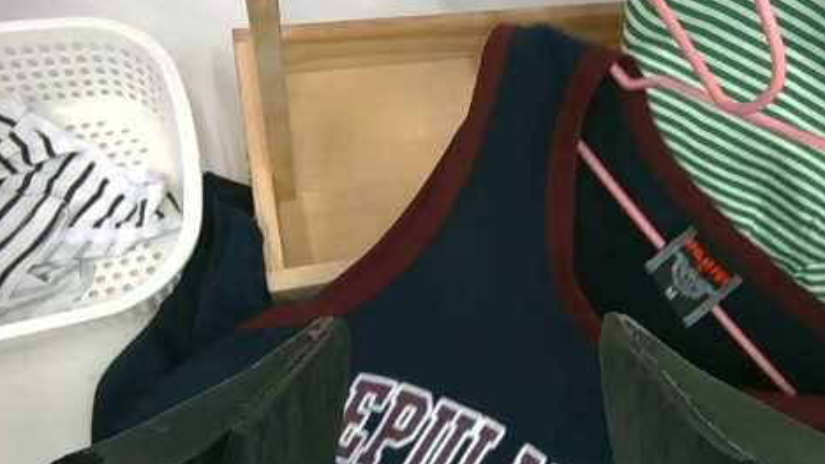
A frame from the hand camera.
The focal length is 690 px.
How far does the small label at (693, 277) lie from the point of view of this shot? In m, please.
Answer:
0.363
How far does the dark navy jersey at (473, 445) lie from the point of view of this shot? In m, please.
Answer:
0.418
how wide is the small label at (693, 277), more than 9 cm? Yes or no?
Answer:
No.
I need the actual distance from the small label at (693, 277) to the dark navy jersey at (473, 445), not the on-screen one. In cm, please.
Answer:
16.5
